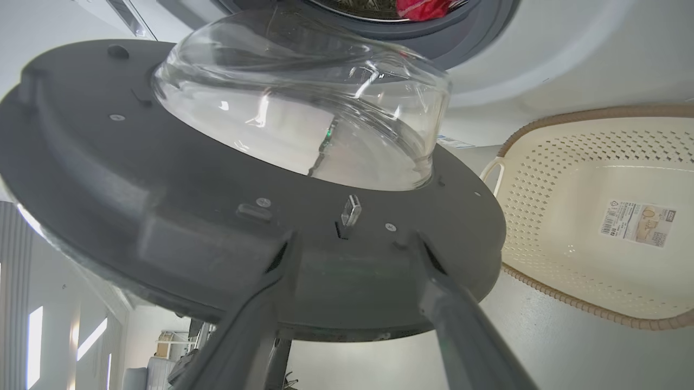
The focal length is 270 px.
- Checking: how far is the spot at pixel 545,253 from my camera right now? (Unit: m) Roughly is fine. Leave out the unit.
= 0.45
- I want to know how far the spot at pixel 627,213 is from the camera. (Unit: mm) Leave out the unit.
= 366
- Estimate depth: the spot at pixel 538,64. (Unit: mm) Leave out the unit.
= 275
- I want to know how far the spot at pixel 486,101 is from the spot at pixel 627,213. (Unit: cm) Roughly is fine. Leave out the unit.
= 26
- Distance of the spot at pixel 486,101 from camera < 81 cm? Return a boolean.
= true
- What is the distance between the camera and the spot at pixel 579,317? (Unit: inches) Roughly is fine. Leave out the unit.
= 16
